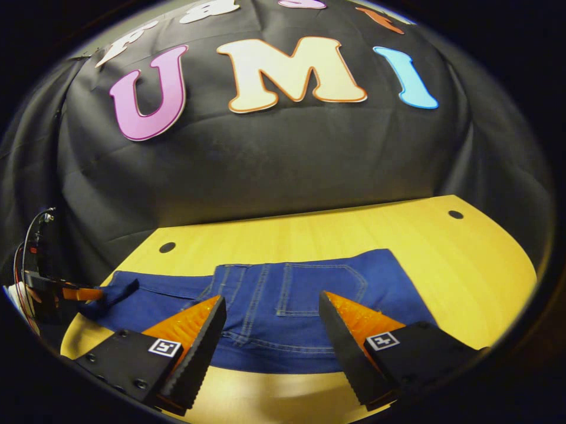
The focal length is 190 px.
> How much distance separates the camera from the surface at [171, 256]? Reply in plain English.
About 16.2 in from the camera.
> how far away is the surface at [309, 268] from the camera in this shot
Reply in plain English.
Approximately 11.9 in.
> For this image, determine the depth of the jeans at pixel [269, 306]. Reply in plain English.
I'd estimate 9.1 in.
